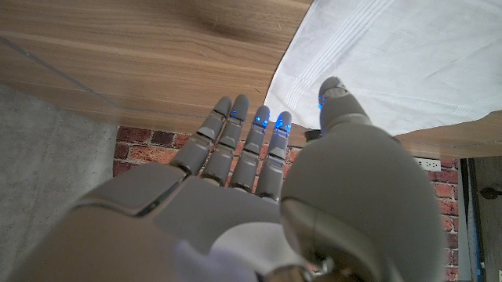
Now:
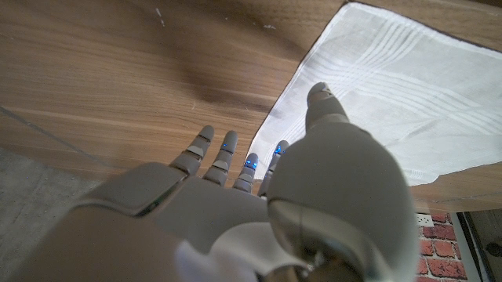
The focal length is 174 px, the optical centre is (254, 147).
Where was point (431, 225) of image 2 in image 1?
[438, 169]
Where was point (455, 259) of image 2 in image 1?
[451, 200]
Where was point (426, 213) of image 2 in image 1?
[436, 158]
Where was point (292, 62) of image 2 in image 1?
out of view
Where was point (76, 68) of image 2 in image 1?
out of view
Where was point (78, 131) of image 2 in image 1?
[82, 63]
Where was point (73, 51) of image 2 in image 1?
out of view
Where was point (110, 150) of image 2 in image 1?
[119, 88]
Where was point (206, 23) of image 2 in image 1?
out of view
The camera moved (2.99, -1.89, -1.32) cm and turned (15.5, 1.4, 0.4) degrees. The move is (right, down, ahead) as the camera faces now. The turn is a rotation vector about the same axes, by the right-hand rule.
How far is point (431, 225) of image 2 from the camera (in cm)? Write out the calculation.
In image 1: (438, 169)
Lens distortion: small, but non-square pixels can throw off triangulation
Depth: about 74.3 cm
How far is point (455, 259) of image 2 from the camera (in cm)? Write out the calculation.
In image 1: (451, 200)
Lens distortion: small, but non-square pixels can throw off triangulation
Depth: about 77.7 cm
